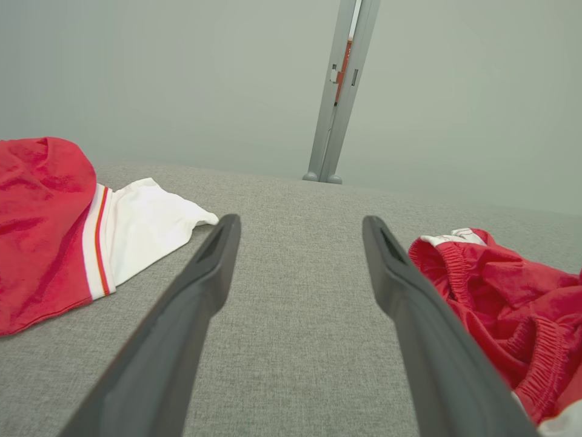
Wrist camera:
**Question:** Checking: how far is the spot at (577, 166) from the red shorts at (541, 316)?
**Answer:** 921 mm

**Question:** please estimate depth for the red shorts at (541, 316)
**Answer:** 206 mm

**Question:** Tell me the distance from the viewpoint to the spot at (577, 166).
**Answer:** 819 mm

**Question:** What's the range from the camera to the spot at (139, 208)?
**Answer:** 300 mm

**Question:** what's the gap in depth from the spot at (240, 192) to the spot at (367, 128)
**Answer:** 338 mm

**Question:** Say the depth of the spot at (301, 338).
**Answer:** 214 mm

